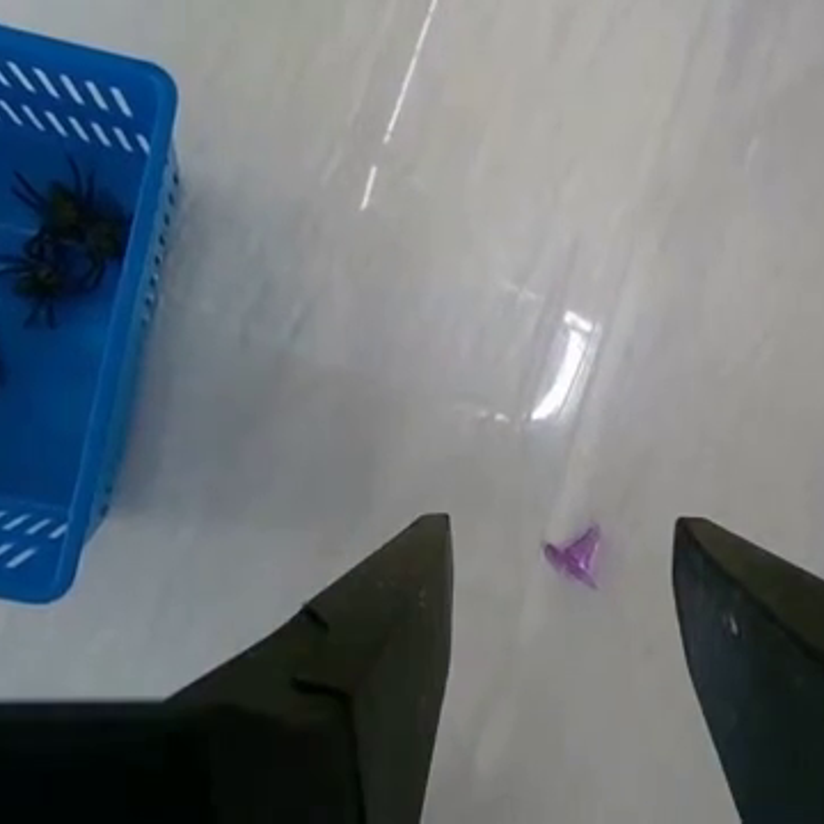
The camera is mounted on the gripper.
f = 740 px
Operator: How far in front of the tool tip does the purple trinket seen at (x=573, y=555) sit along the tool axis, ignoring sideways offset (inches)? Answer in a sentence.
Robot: The gripper's remaining advance to be level with the purple trinket seen at (x=573, y=555) is 5.9 inches.
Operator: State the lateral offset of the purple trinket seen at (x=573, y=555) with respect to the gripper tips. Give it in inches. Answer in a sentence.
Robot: In the left-right direction, the purple trinket seen at (x=573, y=555) is displaced from the claw by 0.7 inches right.
